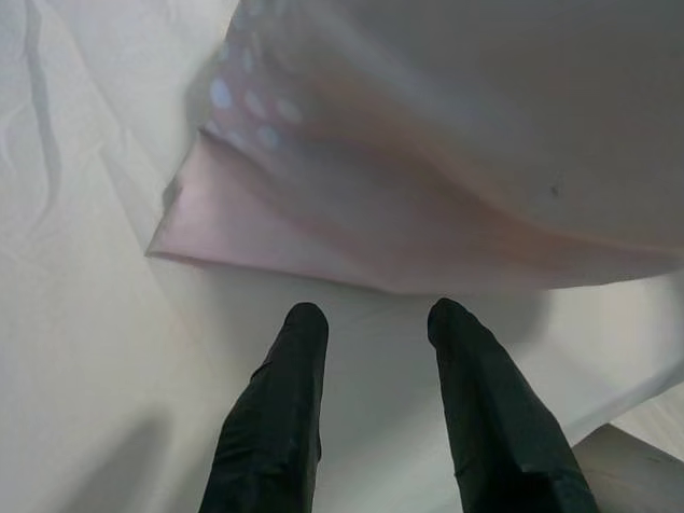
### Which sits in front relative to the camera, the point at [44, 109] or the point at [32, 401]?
The point at [32, 401].

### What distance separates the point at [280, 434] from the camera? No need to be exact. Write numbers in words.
Six centimetres.

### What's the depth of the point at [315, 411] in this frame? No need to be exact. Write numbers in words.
Seven centimetres.

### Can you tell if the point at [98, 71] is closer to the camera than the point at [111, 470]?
No.

